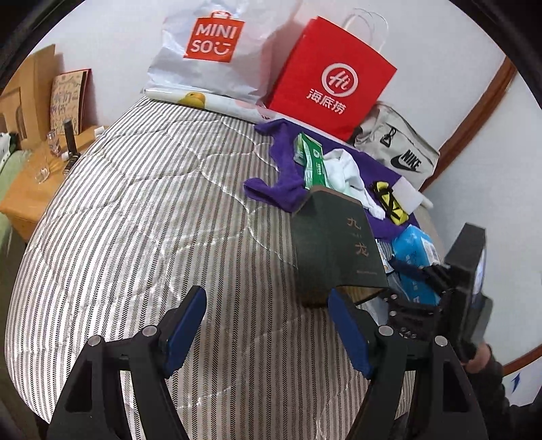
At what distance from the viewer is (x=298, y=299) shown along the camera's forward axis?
206mm

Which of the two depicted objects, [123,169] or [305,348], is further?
[123,169]

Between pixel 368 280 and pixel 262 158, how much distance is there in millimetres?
240

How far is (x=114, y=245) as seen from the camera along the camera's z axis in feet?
0.512

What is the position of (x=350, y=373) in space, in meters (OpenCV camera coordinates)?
(0.091, 0.152, 0.179)

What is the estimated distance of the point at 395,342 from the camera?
6.4 centimetres

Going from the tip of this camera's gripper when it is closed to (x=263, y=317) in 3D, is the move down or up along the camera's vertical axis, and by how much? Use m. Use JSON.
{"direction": "down", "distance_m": 0.041}

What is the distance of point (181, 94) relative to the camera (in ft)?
0.966

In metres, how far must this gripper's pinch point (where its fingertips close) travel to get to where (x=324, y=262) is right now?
0.069

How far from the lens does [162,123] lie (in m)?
0.274

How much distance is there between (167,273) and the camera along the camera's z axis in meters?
0.167

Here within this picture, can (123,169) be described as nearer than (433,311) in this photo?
No

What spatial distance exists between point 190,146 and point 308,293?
9.89 inches

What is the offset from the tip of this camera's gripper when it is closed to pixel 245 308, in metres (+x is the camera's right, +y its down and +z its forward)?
(-0.020, 0.032, 0.049)

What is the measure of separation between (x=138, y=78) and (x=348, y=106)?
559mm

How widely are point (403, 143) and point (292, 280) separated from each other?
519 mm

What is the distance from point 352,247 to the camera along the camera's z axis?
0.186m

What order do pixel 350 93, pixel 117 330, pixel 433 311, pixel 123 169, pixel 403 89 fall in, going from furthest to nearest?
pixel 403 89
pixel 350 93
pixel 123 169
pixel 433 311
pixel 117 330

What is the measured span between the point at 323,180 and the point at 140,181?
0.248m

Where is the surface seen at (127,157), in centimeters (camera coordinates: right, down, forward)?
(-18.3, -10.2, 21.3)

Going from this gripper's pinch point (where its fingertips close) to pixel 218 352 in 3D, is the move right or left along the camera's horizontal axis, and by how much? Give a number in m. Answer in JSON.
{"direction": "left", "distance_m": 0.041}

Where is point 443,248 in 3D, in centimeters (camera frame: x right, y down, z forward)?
(57.7, 4.5, 50.3)

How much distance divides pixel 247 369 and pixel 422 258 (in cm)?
30.0

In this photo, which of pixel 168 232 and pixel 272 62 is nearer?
pixel 168 232

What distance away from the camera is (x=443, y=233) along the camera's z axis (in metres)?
0.607

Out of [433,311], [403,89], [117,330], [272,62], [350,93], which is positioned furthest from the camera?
[403,89]

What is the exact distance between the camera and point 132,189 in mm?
195
